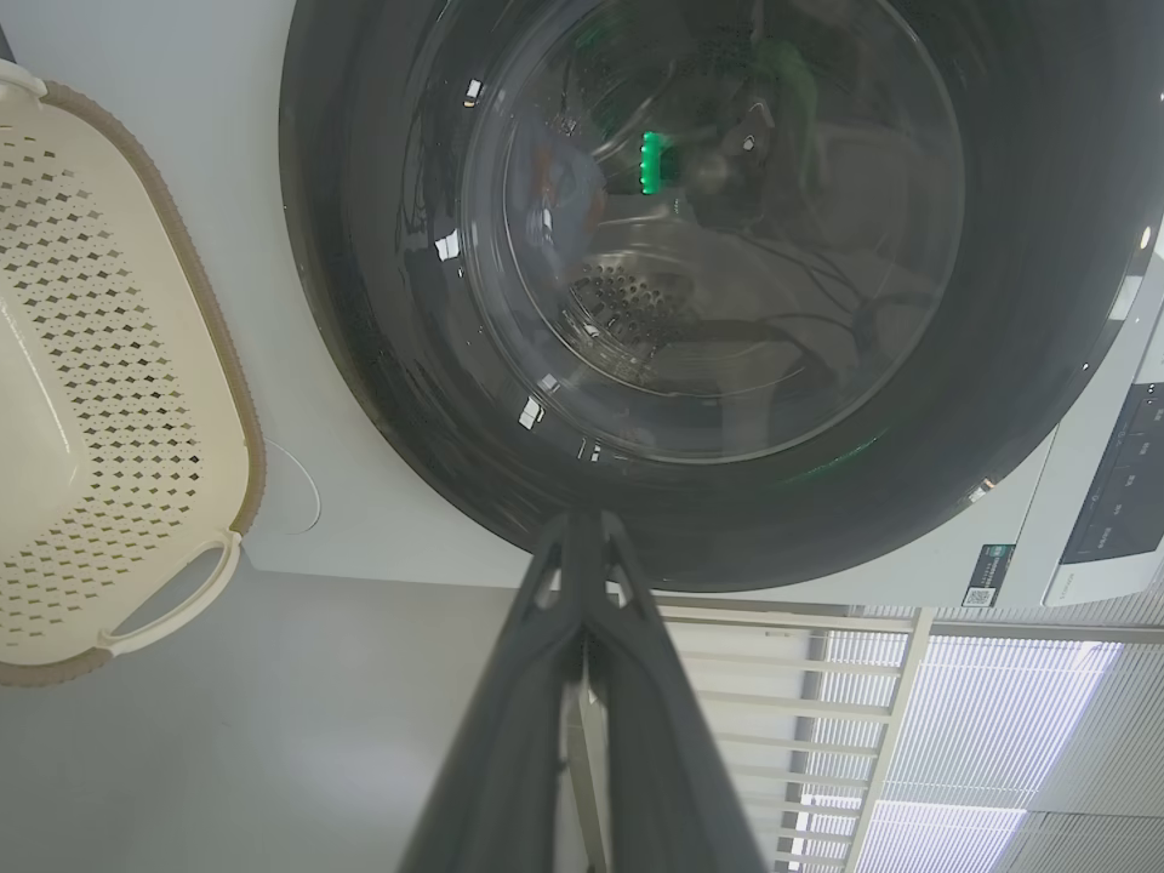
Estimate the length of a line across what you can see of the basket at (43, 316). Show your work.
Actual span ≈ 30.3 cm
Endpoints: (43, 84), (43, 684)
Span in pixels = 684 − 84 = 600 px
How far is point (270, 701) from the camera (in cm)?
61.4
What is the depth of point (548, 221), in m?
0.369
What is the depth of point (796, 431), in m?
0.383
